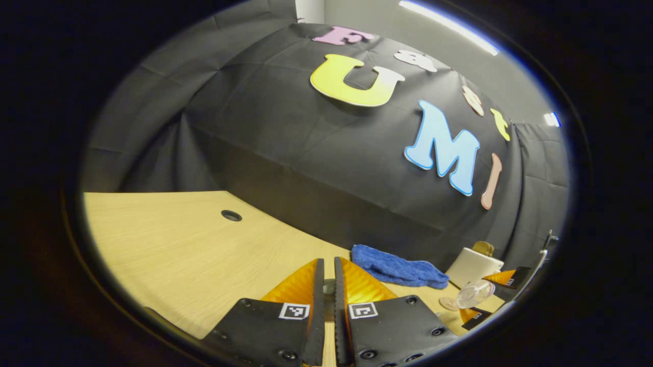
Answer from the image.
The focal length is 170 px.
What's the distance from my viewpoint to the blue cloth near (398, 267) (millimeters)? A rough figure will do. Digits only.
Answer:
368
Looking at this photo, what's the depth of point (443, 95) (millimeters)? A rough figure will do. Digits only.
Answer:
510
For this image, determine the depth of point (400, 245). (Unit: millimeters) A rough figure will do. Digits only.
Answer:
490
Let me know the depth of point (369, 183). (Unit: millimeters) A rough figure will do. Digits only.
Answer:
480
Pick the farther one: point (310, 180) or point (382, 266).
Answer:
point (310, 180)
